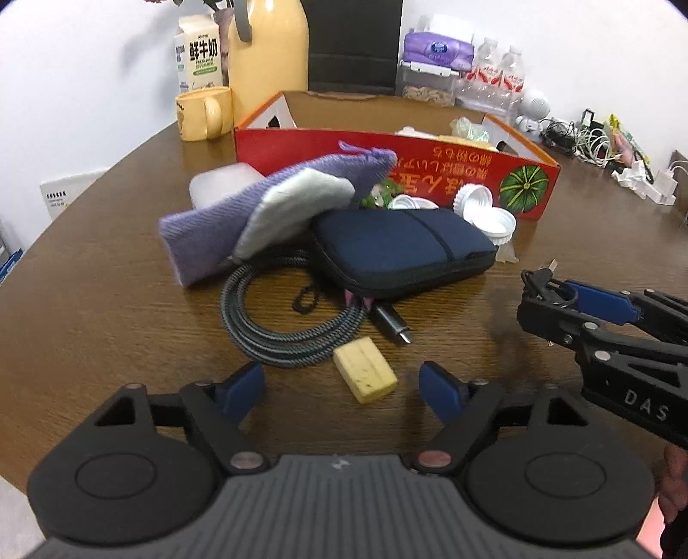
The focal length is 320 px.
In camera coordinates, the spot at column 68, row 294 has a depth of 19.8 cm.
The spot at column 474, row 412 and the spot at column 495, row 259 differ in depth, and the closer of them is the spot at column 474, row 412.
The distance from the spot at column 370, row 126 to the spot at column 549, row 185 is 28.8 cm.
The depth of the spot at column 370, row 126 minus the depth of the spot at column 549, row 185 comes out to 18.0 cm.
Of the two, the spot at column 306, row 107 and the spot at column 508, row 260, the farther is the spot at column 306, row 107.
